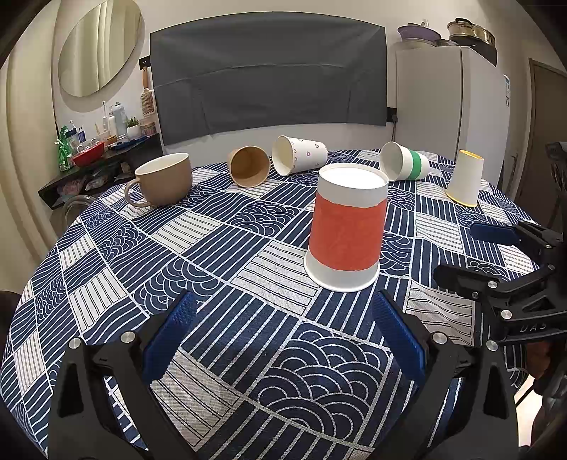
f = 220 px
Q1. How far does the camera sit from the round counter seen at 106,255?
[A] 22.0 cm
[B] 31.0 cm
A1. [A]

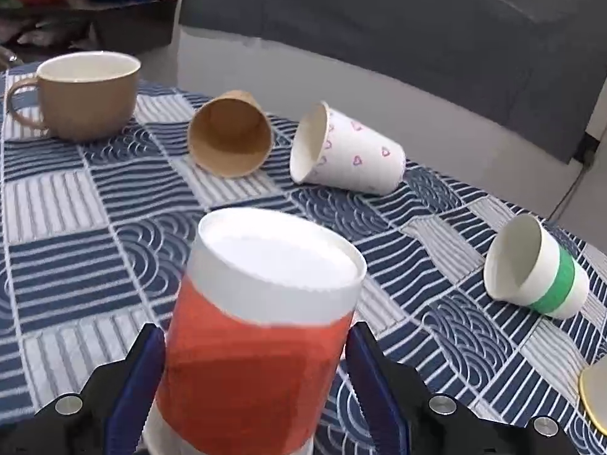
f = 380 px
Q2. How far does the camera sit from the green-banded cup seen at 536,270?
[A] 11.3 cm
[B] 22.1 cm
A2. [B]

